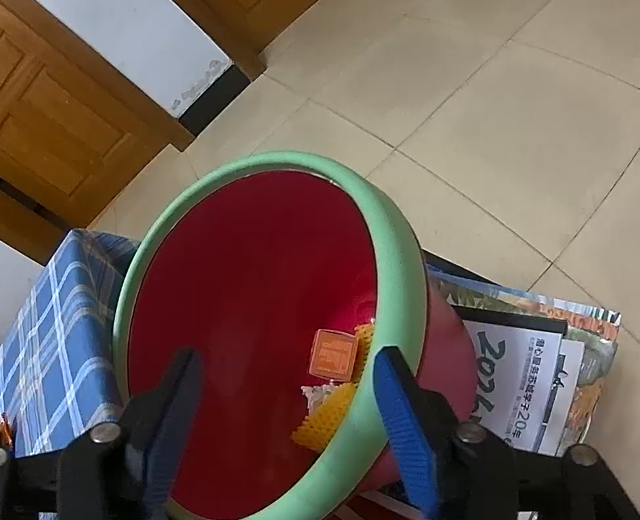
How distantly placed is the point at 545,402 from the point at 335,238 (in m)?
0.247

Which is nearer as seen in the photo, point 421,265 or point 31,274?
point 421,265

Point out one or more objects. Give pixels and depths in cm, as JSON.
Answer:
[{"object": "calendar poster", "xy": [528, 382], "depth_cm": 32.7}, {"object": "orange packet", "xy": [335, 352], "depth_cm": 41.0}]

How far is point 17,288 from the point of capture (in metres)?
1.660

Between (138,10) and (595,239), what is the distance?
1.667 metres

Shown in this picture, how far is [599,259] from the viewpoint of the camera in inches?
22.87

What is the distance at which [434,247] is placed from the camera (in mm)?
792

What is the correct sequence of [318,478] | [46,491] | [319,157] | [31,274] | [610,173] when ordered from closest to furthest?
[46,491]
[318,478]
[319,157]
[610,173]
[31,274]

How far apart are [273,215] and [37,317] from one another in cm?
28.8

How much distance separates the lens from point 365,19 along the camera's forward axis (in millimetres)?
1422

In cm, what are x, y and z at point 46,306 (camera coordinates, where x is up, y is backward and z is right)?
(-5.1, -34.9, -28.4)

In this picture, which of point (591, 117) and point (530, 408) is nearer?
point (530, 408)

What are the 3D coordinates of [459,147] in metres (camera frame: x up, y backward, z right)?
(0.258, -0.875, 0.327)

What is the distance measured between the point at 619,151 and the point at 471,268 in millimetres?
412

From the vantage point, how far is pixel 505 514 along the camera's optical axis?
0.178 ft

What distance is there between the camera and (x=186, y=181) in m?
1.541

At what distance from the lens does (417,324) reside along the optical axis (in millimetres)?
161

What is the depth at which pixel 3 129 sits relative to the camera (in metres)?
1.450
